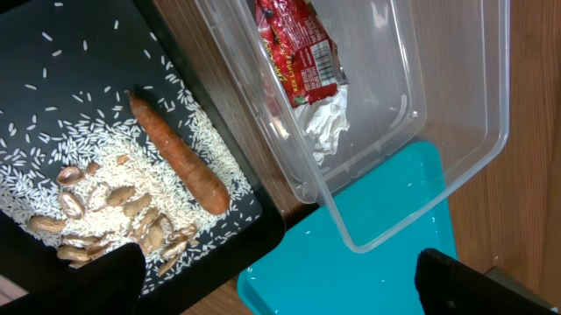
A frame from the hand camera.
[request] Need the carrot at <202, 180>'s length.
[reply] I'd guess 12.6cm.
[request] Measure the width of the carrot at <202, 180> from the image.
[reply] Somewhere near 2.0cm.
